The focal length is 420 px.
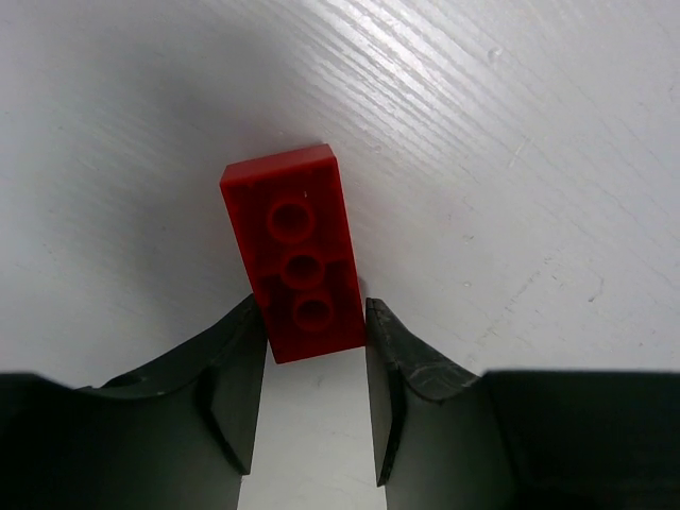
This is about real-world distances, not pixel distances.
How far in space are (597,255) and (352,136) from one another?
0.360 ft

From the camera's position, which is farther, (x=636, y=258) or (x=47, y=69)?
(x=636, y=258)

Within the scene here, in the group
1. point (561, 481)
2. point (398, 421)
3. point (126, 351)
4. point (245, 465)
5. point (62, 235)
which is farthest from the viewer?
point (126, 351)

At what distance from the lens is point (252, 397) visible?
115 millimetres

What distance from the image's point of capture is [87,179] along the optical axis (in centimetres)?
12.6

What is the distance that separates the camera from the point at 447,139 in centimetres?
13.4

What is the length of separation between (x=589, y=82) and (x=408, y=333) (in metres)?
0.100

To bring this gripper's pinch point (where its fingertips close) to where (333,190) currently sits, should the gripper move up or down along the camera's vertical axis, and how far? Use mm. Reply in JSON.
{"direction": "up", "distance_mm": 36}

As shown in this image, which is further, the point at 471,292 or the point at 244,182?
the point at 471,292

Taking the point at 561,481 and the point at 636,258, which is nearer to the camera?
the point at 561,481

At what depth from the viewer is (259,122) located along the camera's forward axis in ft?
0.408

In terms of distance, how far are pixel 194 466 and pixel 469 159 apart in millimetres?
118

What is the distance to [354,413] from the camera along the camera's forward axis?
0.186 meters

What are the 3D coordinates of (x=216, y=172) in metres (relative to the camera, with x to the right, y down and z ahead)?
(-0.036, -0.027, 0.130)

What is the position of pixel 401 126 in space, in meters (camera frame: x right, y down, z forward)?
(0.022, -0.041, 0.130)

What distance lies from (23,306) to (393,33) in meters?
0.150

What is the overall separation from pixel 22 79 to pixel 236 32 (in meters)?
0.059

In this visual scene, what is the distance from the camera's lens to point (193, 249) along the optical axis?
14.0 centimetres

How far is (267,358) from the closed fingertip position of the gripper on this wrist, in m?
0.035

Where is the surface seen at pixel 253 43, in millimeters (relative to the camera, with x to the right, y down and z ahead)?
(-22, -60, 115)

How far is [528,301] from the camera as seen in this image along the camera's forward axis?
0.168 metres

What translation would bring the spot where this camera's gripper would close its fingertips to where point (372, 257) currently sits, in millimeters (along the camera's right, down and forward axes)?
(20, -17, 1)

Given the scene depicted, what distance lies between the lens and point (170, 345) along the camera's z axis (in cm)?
15.7

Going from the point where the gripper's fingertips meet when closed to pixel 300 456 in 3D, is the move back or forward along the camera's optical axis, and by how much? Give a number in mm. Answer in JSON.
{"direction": "forward", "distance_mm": 44}

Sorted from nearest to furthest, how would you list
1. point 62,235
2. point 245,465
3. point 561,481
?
1. point 561,481
2. point 245,465
3. point 62,235

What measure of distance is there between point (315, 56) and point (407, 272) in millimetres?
80

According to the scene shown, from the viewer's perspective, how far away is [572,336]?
0.181 meters
